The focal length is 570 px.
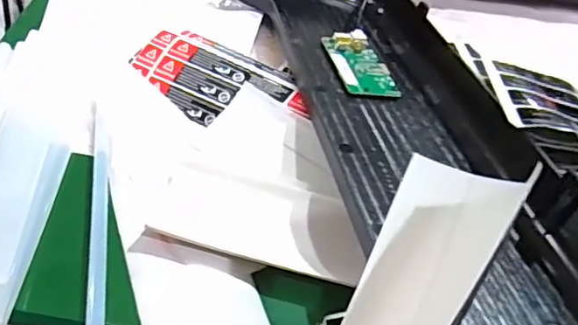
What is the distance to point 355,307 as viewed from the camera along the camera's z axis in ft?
0.846

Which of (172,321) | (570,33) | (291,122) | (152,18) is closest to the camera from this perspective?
(172,321)

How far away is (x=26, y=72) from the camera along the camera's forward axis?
486 millimetres

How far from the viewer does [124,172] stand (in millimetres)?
425

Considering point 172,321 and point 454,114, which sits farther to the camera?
point 454,114

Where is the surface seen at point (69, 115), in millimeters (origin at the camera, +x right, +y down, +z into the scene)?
(-187, -39, 462)

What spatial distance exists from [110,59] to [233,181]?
0.189 meters

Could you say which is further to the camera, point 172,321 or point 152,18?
point 152,18

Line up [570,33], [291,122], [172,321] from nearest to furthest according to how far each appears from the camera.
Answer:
[172,321] → [291,122] → [570,33]

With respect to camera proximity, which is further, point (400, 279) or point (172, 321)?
point (172, 321)

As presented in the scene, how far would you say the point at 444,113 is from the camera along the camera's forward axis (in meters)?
0.505

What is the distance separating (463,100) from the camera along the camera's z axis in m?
0.502

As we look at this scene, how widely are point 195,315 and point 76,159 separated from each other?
0.170 m

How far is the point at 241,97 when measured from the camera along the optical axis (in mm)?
481

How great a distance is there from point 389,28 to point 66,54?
1.064ft

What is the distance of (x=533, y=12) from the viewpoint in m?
0.694

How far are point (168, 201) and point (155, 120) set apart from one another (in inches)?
3.53

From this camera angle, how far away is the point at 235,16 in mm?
610

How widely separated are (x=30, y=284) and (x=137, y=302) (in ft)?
0.283

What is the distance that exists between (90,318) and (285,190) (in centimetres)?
16.7

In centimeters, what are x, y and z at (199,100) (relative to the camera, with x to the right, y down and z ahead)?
(-7.8, -5.4, 48.4)

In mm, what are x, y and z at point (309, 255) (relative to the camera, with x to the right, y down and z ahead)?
(11, 63, 398)

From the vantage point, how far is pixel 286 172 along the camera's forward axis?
44.6cm
